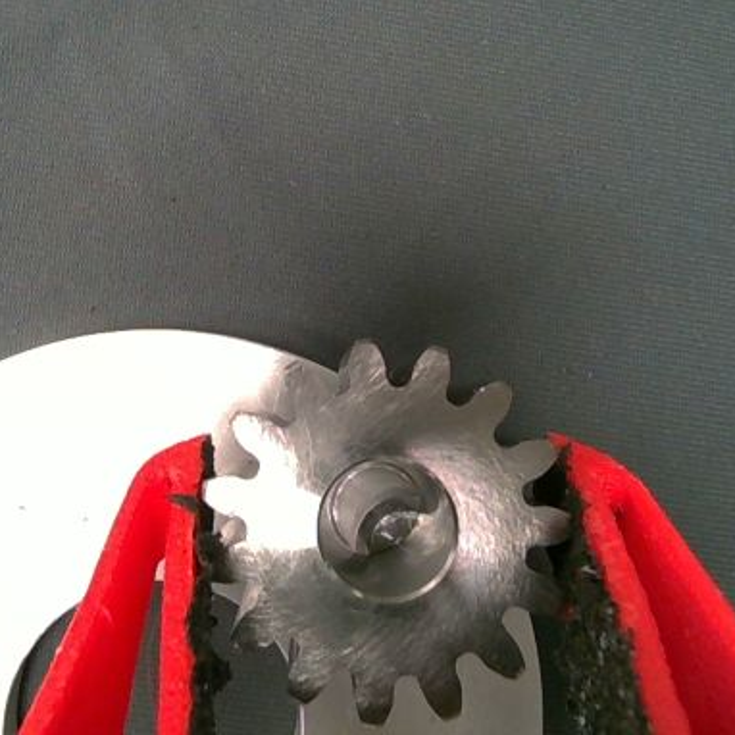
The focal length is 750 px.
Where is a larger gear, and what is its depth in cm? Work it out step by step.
Location: (385, 512)
Opposite edges: (231, 567), (530, 504)
Size in the image = sqrt((530 - 231)^2 + (567 - 504)^2) = 306 px
True size: about 3.4 cm
Depth = focal length * true size / size in the image = 750 * 3.4 / 306 = 8.3 cm
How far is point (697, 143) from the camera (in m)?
0.15
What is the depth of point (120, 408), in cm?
13.4
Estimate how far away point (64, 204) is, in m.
0.14
